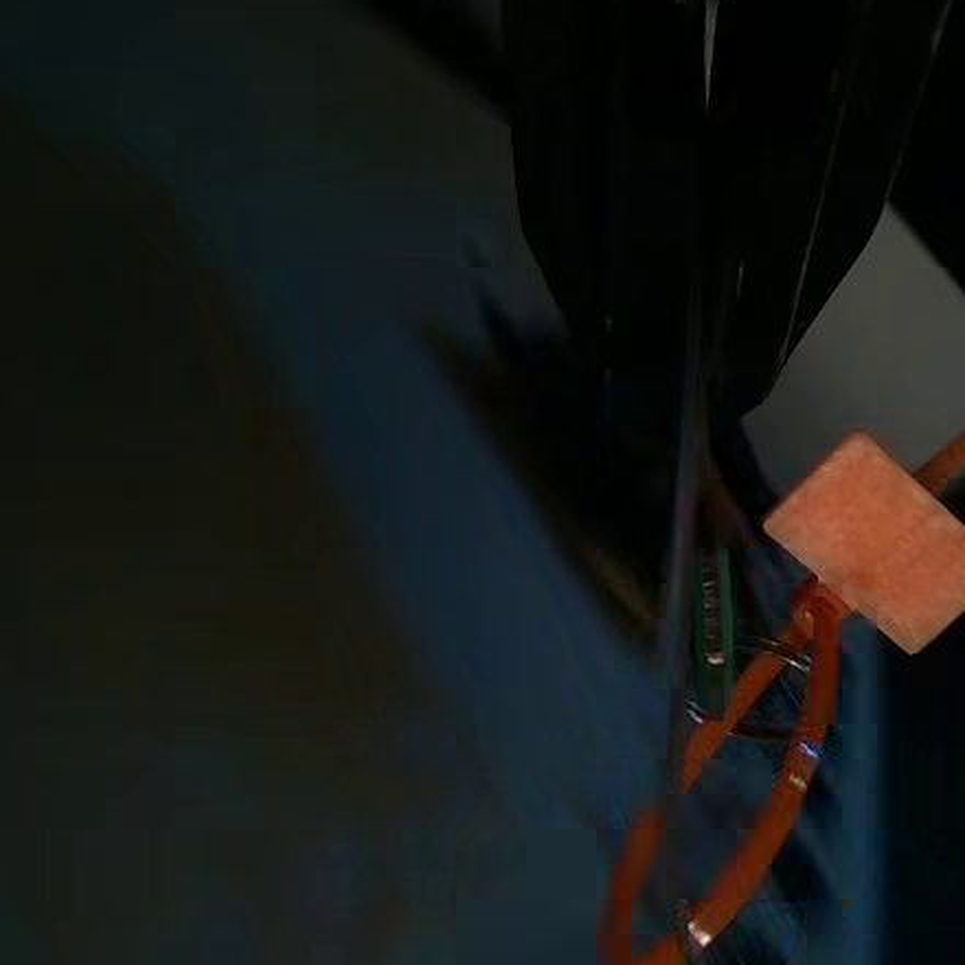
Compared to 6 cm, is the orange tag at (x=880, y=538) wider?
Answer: No
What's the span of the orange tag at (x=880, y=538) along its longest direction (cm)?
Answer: Approximately 4 cm
